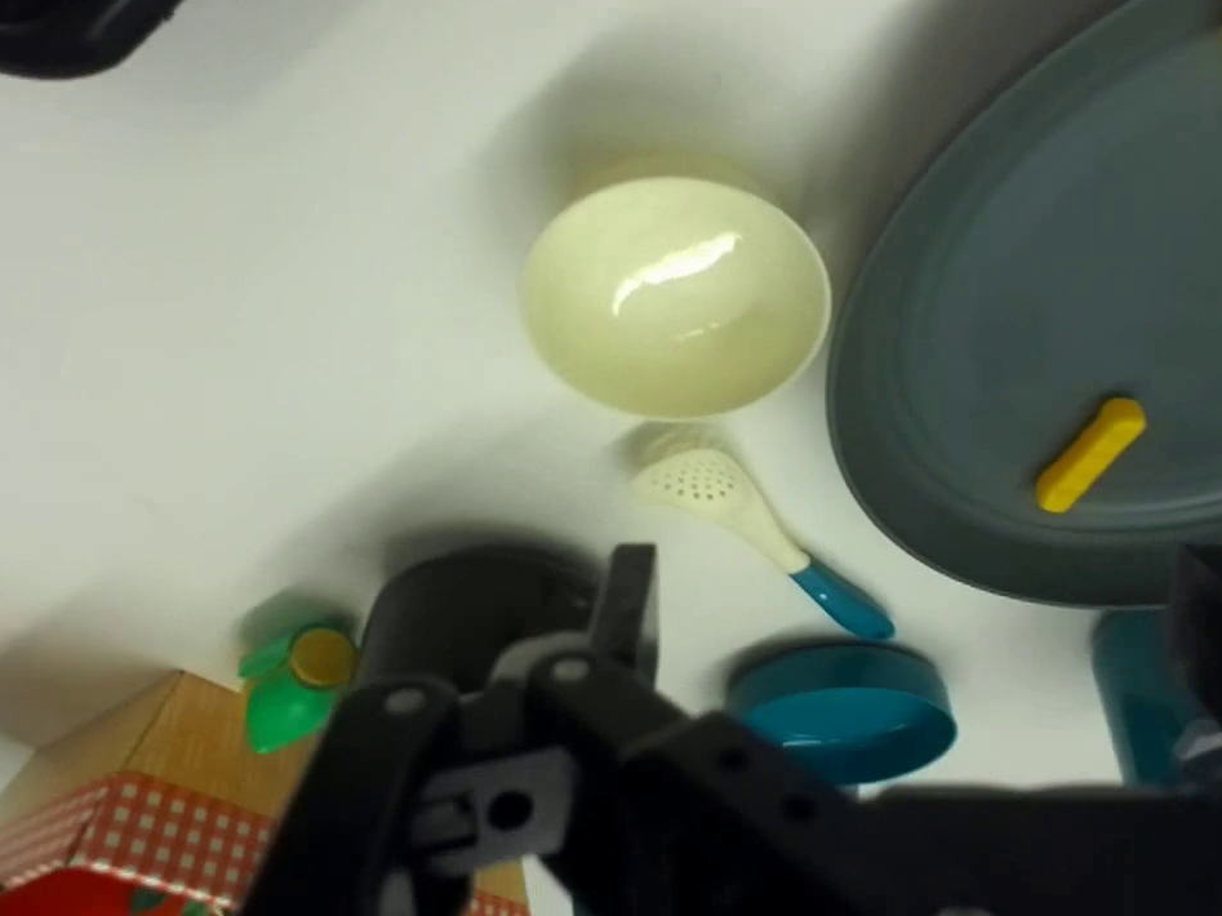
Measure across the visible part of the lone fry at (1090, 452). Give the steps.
Actual size ≈ 5.2 cm
Endpoints: (1041, 509), (1137, 401)
Apparent size = √((1137 - 1041)² + (509 - 401)²) = 144 px
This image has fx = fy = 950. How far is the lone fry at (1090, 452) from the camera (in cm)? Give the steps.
Depth = focal length · actual size / apparent size = 950 · 5.2 / 144 = 34.3 cm
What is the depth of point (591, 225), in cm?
26.9
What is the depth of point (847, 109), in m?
0.248
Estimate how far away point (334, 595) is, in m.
0.414
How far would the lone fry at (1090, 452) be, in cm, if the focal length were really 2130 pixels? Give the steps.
Depth = focal length · actual size / apparent size = 2130 · 5.2 / 144 = 76.9 cm
